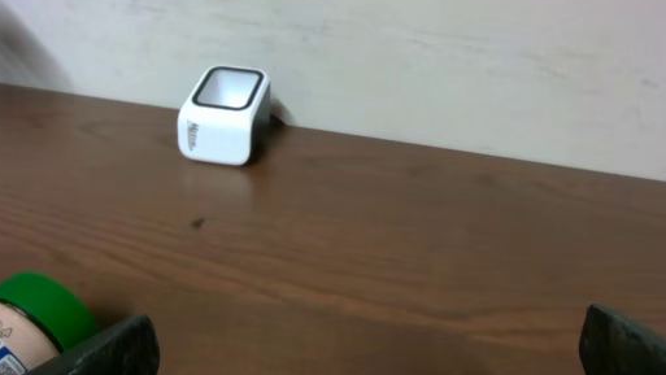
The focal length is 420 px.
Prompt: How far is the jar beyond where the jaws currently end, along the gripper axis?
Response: About 9.0 cm.

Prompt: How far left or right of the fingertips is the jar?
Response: Something like 17.5 cm to the left.

